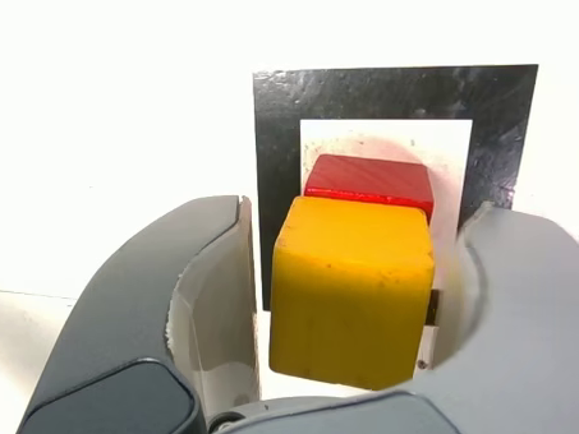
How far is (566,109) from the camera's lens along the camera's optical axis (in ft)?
0.586

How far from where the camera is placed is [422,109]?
0.186 meters

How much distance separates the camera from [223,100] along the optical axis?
7.72 inches

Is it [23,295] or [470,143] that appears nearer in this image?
[470,143]

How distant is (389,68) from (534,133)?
55 millimetres

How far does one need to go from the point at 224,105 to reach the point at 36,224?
11.4 centimetres

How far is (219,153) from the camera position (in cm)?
20.5

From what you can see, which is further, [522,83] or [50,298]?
[50,298]

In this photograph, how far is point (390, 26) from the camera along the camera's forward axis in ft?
0.583

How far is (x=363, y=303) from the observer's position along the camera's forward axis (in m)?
0.123

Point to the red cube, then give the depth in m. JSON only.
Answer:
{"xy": [371, 180], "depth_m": 0.169}

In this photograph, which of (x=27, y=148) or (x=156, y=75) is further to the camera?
(x=27, y=148)

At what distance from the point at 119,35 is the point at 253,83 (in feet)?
0.185

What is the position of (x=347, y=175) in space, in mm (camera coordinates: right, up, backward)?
(19, 14, -174)

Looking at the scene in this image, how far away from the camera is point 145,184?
0.706ft

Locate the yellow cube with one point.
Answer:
[352,292]

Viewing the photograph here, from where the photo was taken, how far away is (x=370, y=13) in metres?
0.177

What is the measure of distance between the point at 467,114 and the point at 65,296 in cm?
20.5

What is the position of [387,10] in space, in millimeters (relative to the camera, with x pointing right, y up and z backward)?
(33, 69, -176)
